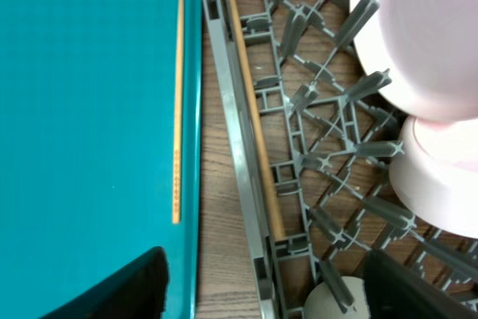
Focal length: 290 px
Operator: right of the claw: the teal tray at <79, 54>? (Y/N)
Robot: N.
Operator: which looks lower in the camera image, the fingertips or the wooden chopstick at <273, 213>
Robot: The fingertips.
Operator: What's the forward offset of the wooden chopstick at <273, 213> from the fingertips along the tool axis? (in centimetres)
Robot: 14.6
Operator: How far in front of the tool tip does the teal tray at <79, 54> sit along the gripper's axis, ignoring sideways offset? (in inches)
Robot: 9.0
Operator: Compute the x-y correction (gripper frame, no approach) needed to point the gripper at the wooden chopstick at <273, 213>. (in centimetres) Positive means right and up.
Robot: 0.7, -8.3
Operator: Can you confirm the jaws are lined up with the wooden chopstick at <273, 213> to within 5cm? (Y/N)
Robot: N.
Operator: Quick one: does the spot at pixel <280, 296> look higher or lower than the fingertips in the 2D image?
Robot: Lower.
